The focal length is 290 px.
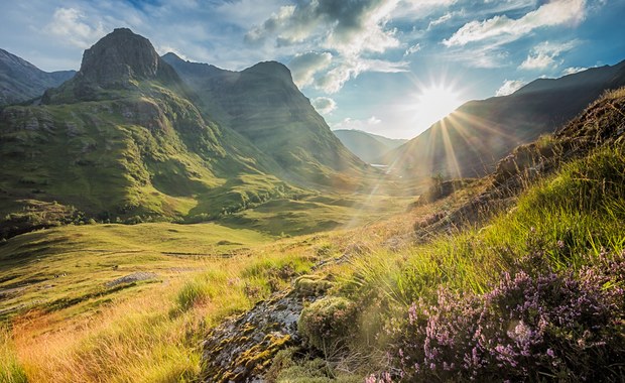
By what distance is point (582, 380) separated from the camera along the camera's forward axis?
172 cm

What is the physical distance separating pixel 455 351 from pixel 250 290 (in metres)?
5.50

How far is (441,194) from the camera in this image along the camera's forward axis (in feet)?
122

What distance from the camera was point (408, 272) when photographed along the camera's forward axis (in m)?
3.80

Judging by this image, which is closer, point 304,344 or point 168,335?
point 304,344

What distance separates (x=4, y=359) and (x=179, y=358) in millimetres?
3792

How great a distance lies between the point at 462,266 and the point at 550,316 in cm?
133

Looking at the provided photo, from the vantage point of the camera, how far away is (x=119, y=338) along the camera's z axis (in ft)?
20.9

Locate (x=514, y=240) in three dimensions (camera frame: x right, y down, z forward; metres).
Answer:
(2.56, 0.62, 3.72)

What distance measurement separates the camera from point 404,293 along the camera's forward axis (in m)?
3.46

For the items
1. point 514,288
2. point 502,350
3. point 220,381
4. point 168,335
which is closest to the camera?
point 502,350

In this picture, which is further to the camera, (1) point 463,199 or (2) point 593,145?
(1) point 463,199

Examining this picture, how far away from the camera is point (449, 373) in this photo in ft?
7.45

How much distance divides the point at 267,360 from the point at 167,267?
7265 cm

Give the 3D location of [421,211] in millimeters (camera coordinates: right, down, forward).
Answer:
(10635, 1911, 28516)

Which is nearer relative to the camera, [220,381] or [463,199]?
[220,381]

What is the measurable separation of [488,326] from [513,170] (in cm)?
1833

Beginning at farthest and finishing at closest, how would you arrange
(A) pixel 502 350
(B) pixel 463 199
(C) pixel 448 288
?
(B) pixel 463 199 > (C) pixel 448 288 > (A) pixel 502 350

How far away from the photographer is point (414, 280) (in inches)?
145

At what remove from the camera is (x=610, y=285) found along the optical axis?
6.64 ft

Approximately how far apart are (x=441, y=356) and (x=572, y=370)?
0.82 metres

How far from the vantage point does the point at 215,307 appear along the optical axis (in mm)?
6418

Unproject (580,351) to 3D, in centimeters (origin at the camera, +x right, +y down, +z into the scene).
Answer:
(158, 94, 173)
